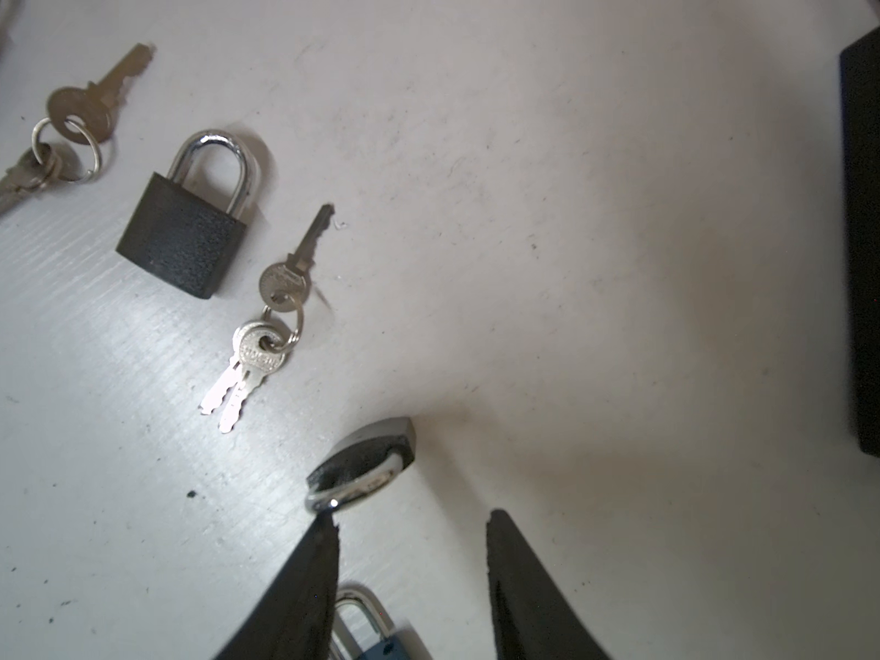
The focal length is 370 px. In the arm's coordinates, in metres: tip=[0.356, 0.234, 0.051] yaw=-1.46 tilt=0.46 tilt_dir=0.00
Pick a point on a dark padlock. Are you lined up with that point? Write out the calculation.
Dark padlock: pixel (182, 239)
Spot straight below the gripper: (403, 466)
Offset right in the image ≈ -0.073 m
Offset up in the image ≈ 0.076 m
Image right, in the arm's axes = (cos(yaw), sin(yaw)) = (cos(-1.46), sin(-1.46)) = (0.111, -0.994)
Image up, in the arm's axes = (-sin(yaw), cos(yaw)) = (0.994, 0.111)
Move = offset right × image right + offset up × image up = -0.073 × (0.111, -0.994) + 0.076 × (0.994, 0.111) = (0.067, 0.081) m
Target = tip + move = (0.356, 0.234) + (0.067, 0.081) = (0.423, 0.315) m
Distance to move = √(0.067² + 0.081²) = 0.105 m
Lined up (within 0.02 m)? 0.105 ≥ 0.02, so no
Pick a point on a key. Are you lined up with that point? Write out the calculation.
Key: pixel (94, 102)
Spot straight below the gripper: (403, 466)
Offset right in the image ≈ -0.106 m
Offset up in the image ≈ 0.120 m
Image right, in the arm's axes = (cos(yaw), sin(yaw)) = (cos(-1.46), sin(-1.46)) = (0.111, -0.994)
Image up, in the arm's axes = (-sin(yaw), cos(yaw)) = (0.994, 0.111)
Move = offset right × image right + offset up × image up = -0.106 × (0.111, -0.994) + 0.120 × (0.994, 0.111) = (0.108, 0.119) m
Target = tip + move = (0.356, 0.234) + (0.108, 0.119) = (0.464, 0.353) m
Distance to move = √(0.108² + 0.119²) = 0.161 m
Lined up (within 0.02 m)? 0.161 ≥ 0.02, so no
